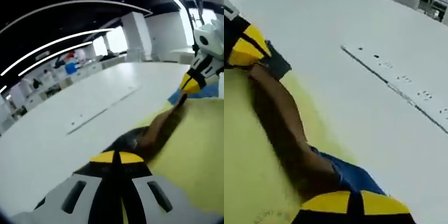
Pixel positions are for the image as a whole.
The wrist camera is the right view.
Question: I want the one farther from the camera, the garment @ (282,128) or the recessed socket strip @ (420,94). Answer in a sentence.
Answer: That would be the recessed socket strip.

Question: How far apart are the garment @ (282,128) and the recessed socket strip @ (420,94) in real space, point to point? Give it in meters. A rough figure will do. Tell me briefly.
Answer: Around 0.20 metres, point to point.

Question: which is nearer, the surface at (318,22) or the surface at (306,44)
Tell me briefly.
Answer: The surface at (306,44), it seems.

